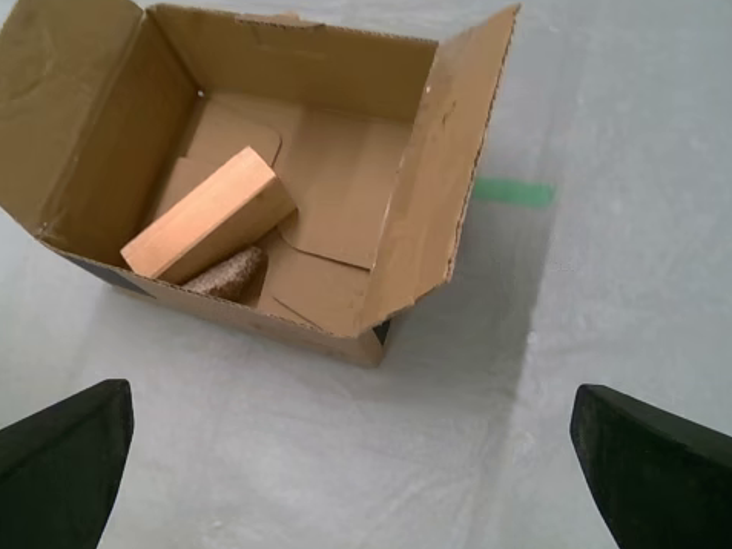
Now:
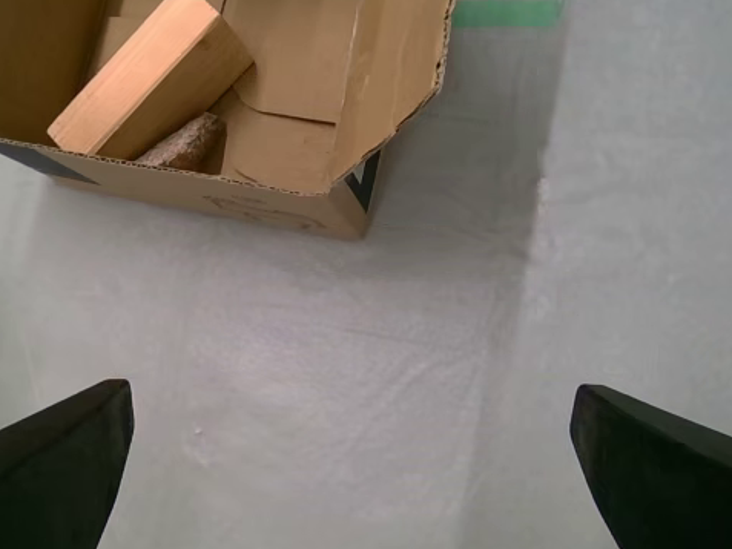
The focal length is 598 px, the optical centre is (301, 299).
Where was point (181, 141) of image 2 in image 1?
[231, 271]
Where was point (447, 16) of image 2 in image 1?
[458, 225]
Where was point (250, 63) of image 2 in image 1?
[294, 209]
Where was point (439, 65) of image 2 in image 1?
[450, 261]
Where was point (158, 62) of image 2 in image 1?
[222, 207]
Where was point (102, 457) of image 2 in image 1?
on the gripper
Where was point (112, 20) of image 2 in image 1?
[180, 160]
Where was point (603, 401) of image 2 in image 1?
on the gripper
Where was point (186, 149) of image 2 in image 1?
[235, 278]
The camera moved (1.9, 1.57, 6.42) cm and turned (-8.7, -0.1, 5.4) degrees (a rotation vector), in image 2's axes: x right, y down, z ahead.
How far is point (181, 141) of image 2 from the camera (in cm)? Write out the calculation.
Same point in image 1: (231, 271)
Lens distortion: small
Corrected for the turn = (231, 271) rotated by (8.7, 0.1, -5.4) degrees = (224, 186)
Parallax in y = 186 - 141 = 45 px
Pixels from centre = 186 - 299 = -113 px
Depth = (focal length * move down - pixels from centre * move ahead) / parallax = (598 * 1.57 - (-113) * 6.42) / 45 = (938.86 - (-725.46)) / 45 = 1664.32 / 45 = 37.0 cm
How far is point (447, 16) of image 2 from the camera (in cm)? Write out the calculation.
Same point in image 1: (458, 225)
Lens distortion: small
Corrected for the turn = (458, 225) rotated by (8.7, 0.1, -5.4) degrees = (452, 115)
Parallax in y = 115 - 16 = 99 px
Pixels from centre = 115 - 299 = -184 px
Depth = (focal length * move down - pixels from centre * move ahead) / parallax = (598 * 1.57 - (-184) * 6.42) / 99 = (938.86 - (-1181.28)) / 99 = 2120.14 / 99 = 21.4 cm
